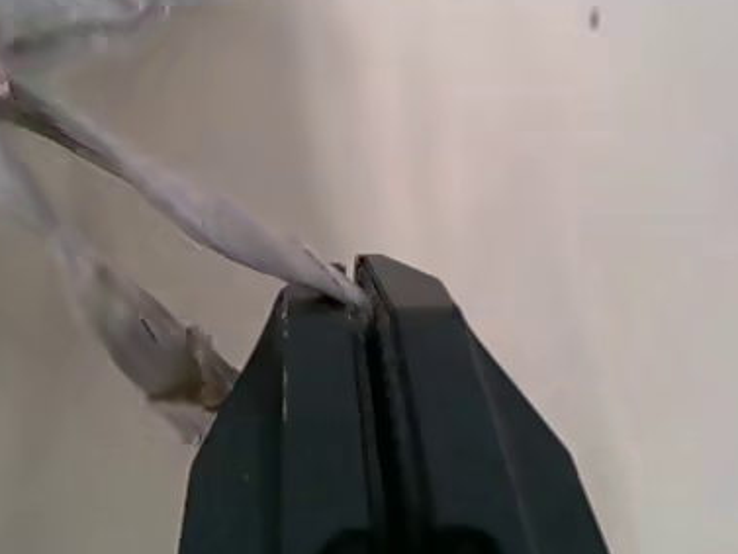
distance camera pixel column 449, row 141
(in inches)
6.7 in
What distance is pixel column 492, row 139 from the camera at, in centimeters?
17.2 cm
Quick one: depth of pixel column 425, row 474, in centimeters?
6.2 cm
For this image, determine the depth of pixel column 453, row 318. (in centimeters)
7.6 cm
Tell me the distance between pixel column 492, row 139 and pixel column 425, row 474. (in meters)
0.122 m
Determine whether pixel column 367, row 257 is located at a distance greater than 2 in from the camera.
yes
